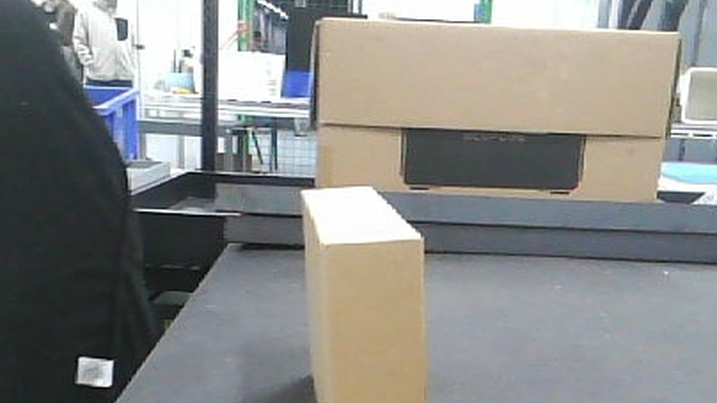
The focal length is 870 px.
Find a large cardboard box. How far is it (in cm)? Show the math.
Position in the image: (426, 105)
Opposite edges: (317, 102), (668, 118)
Size in pixels = sqrt((668 - 317)^2 + (118 - 102)^2) = 351 px
Physical size: about 43.8 cm
Distance = focal length * physical size / size in pixels = 870 * 43.8 / 351 = 108.6 cm
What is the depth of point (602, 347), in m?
0.78
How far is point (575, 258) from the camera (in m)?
1.14
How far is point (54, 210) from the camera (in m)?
0.93
